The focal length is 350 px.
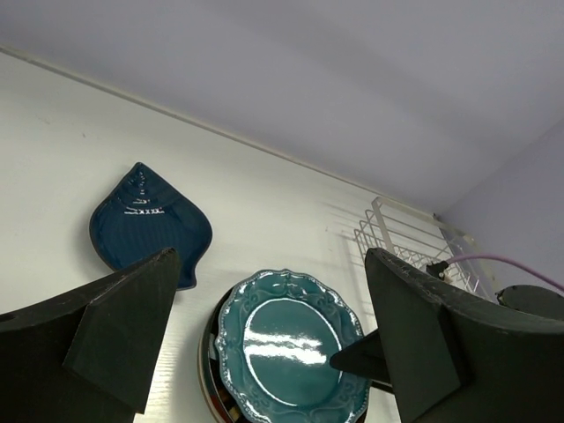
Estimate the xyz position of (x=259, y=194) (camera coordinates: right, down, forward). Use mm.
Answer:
(-48, -43, 666)

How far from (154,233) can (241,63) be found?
398 millimetres

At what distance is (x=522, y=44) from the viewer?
0.71 metres

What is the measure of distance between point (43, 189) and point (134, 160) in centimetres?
14.5

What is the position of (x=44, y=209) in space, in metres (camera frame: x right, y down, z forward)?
(-0.295, -0.009, 0.420)

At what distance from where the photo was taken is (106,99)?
2.024 ft

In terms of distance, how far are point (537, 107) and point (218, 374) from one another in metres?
0.93

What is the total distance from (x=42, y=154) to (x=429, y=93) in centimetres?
75.2

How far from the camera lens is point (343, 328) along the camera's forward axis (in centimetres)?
46.5

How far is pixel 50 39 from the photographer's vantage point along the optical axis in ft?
1.96

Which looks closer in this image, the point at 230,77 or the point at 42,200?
the point at 42,200

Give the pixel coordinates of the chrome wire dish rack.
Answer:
(397, 235)

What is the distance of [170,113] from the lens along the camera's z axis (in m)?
0.71

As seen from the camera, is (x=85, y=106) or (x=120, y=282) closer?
(x=120, y=282)

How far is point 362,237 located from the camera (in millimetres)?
758

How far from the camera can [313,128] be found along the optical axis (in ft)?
2.66

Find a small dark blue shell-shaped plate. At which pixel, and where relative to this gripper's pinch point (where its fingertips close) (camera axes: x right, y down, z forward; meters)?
(144,225), offset (-0.178, -0.005, 0.305)

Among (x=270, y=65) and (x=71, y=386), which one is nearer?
(x=71, y=386)

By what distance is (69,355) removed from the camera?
0.07m
